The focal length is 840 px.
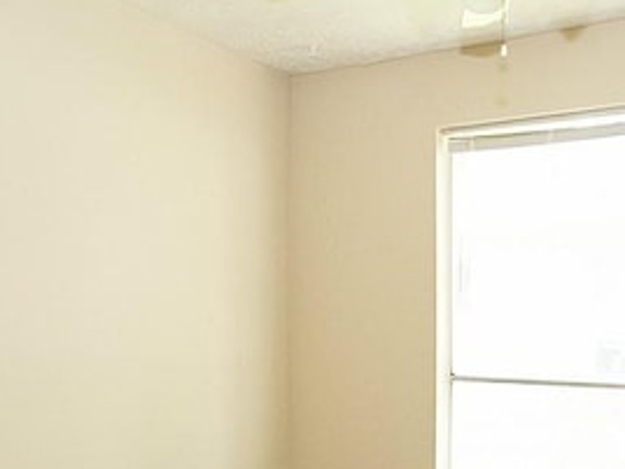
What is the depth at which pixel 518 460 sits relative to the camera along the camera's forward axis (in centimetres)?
407

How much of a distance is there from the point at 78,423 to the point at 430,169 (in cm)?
214

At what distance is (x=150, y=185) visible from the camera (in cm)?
385

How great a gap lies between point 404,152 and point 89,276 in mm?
1794

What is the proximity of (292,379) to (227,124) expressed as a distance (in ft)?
4.72

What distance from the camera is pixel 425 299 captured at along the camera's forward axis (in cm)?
430

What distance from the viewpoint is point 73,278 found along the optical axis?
3415 millimetres

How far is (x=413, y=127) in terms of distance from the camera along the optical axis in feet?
14.5

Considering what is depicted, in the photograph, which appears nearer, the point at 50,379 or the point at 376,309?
the point at 50,379

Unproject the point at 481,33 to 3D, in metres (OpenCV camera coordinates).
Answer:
(0.81, -0.94, 4.11)

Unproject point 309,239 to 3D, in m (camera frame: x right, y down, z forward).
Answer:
(-0.02, 0.03, 4.70)

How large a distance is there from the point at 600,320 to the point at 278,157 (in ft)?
6.35

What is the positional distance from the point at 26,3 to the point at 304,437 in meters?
2.61

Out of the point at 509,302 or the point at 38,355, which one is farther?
the point at 509,302

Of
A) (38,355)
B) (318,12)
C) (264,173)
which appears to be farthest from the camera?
(264,173)

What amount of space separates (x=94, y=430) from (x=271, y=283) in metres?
1.46

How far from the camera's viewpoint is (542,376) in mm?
4048

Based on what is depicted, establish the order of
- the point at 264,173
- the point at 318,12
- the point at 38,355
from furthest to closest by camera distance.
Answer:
the point at 264,173
the point at 318,12
the point at 38,355

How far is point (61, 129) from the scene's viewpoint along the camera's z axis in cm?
341

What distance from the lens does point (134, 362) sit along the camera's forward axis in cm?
370

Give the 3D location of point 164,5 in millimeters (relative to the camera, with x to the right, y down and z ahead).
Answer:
(-639, -978, 3782)

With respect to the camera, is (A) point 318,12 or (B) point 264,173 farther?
(B) point 264,173

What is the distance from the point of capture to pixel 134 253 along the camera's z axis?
147 inches
